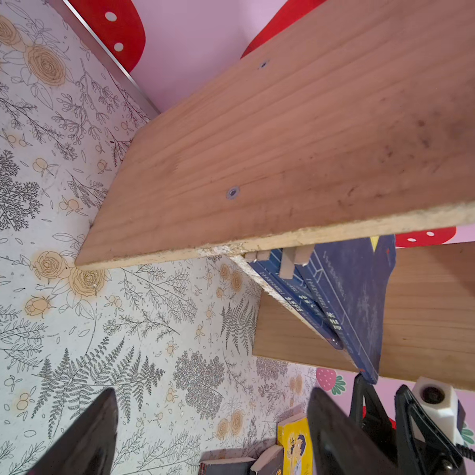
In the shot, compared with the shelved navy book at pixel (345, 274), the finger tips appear lower.
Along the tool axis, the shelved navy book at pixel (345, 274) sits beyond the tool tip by 11.8 centimeters.
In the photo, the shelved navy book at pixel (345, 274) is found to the right of the gripper.
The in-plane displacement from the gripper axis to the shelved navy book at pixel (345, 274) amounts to 10.3 centimeters to the right and 2.7 centimeters down.
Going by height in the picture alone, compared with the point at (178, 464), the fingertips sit higher.
